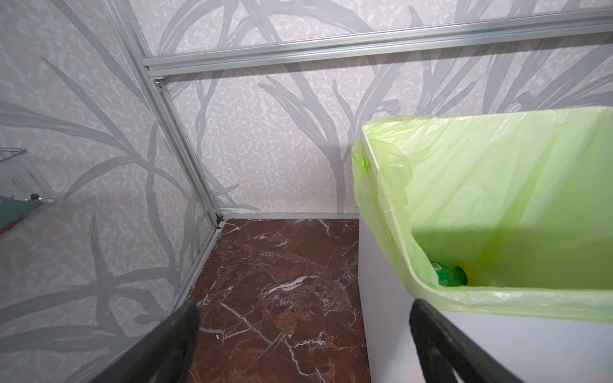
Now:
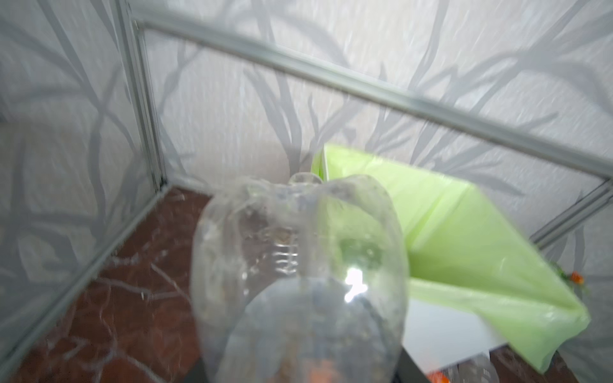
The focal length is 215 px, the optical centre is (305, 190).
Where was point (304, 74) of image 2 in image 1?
[321, 61]
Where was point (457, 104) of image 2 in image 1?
[538, 8]
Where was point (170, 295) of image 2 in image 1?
[243, 332]
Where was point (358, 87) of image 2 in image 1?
[388, 47]
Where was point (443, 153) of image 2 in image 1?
[531, 85]
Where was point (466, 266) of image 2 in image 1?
out of view
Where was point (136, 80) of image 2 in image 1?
[171, 132]
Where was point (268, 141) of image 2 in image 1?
[302, 148]
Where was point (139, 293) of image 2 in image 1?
[214, 334]
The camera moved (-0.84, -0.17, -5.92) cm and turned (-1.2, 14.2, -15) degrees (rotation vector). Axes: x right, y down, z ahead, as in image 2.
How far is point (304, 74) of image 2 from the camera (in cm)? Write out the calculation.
Match in image 1: (321, 61)
Lens distortion: small, but non-square pixels can throw off triangulation
Depth ~ 46.9 cm
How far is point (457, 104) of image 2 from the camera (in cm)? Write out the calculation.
Match in image 1: (538, 8)
Lens distortion: small, but non-square pixels can throw off triangulation
Depth ~ 49.3 cm
